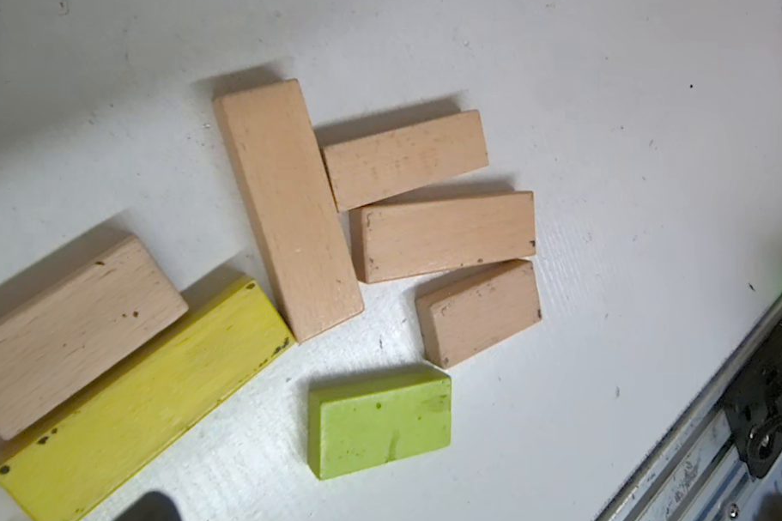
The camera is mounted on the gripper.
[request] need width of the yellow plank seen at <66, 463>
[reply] 3.0cm
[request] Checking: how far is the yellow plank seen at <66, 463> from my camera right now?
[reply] 17.7cm
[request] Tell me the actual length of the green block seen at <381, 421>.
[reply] 6.1cm
